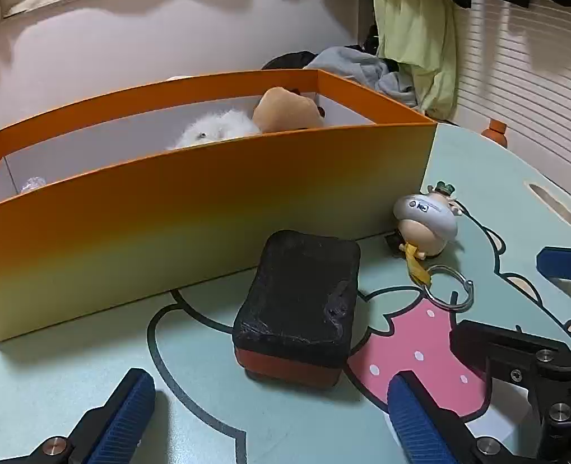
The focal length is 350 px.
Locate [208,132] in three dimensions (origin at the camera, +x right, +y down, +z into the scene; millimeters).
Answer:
(-40, -53, 174)

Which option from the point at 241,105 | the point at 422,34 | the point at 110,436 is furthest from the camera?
the point at 422,34

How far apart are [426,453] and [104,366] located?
0.406ft

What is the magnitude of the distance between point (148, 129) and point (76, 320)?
140 mm

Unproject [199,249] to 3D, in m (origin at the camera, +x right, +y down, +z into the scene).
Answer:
(-0.037, 0.007, 0.145)

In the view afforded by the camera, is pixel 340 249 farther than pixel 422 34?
No

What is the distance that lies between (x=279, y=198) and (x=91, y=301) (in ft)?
0.314

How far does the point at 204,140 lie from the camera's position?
0.558 ft

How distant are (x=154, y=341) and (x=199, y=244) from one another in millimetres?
46

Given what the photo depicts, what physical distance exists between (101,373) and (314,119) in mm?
194

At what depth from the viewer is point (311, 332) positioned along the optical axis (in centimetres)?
10.5

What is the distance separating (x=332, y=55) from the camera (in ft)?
3.775

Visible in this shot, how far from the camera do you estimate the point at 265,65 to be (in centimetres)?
130.6

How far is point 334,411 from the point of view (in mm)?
110

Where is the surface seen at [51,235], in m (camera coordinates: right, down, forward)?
(-0.087, -0.002, 0.108)

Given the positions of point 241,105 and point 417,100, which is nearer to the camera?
point 241,105

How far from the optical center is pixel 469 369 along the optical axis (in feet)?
0.408

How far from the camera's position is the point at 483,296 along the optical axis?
159mm

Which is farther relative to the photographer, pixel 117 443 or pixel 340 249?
pixel 340 249

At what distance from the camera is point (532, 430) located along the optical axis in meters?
0.098

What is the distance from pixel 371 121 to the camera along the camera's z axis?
209mm

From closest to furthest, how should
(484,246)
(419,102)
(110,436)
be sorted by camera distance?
(110,436), (484,246), (419,102)

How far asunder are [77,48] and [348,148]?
1.400 m
